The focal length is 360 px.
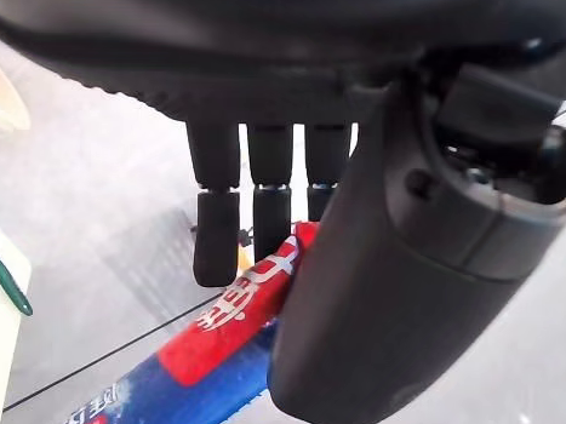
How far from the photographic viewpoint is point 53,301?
1.772ft

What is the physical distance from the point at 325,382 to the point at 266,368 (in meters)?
0.028

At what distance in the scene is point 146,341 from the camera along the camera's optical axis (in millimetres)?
649

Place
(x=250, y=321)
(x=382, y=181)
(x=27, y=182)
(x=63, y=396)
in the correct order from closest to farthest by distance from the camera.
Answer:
1. (x=382, y=181)
2. (x=250, y=321)
3. (x=27, y=182)
4. (x=63, y=396)

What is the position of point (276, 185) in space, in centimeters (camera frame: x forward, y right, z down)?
(14.0, -0.2, -1.0)

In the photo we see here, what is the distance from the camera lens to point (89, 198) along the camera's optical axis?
0.489 metres

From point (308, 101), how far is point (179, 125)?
44.0 cm

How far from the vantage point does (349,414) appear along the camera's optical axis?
3.11 inches

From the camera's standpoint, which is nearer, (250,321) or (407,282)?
(407,282)

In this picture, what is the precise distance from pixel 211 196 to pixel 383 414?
10.7 centimetres

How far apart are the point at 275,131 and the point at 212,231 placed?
0.056 m

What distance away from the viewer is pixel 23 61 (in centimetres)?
39.4

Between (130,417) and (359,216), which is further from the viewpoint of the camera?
(130,417)

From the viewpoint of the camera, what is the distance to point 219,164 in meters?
0.150

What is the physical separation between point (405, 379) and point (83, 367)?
0.690m

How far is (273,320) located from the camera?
0.340ft

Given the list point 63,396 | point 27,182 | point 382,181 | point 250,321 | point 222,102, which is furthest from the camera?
point 63,396

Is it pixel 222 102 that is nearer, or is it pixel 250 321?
pixel 222 102

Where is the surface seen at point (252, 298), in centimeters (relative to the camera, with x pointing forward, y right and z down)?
(10.3, -0.8, 2.4)

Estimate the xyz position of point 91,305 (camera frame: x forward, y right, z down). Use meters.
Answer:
(0.569, -0.285, 0.141)

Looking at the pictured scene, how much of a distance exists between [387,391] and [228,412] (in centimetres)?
4.5

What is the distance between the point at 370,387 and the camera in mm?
73

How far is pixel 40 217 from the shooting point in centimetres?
47.7
